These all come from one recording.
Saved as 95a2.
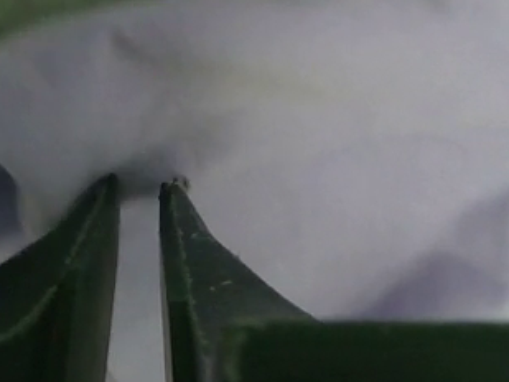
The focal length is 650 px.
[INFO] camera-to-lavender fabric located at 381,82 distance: 16.5 cm
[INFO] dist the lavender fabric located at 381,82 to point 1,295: 11.4 cm
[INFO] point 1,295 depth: 8.0 cm
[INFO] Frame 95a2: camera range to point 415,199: 20.1 cm
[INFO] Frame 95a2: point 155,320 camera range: 18.7 cm
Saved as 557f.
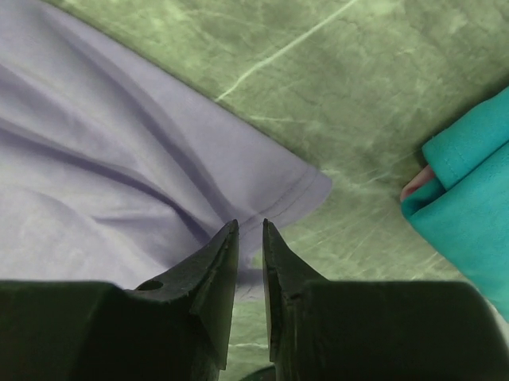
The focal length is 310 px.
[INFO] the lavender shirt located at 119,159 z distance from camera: 14.7 cm
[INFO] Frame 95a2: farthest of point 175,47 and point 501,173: point 501,173
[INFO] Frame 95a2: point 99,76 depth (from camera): 13.2 cm
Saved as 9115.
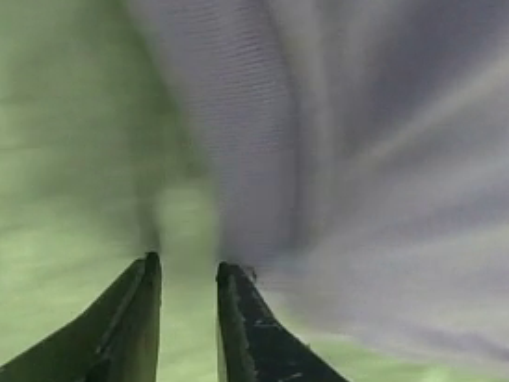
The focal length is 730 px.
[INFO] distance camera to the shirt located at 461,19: 10.8 cm
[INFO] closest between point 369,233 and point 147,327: point 147,327
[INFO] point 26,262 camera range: 15.4 cm
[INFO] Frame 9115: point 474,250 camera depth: 15.7 cm
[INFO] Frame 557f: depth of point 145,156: 14.7 cm
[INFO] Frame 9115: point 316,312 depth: 17.3 cm
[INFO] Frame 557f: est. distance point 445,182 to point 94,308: 17.2 cm
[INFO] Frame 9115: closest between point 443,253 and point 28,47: point 28,47
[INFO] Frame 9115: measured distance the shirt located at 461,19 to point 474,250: 6.3 cm
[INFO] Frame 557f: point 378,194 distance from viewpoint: 20.0 cm
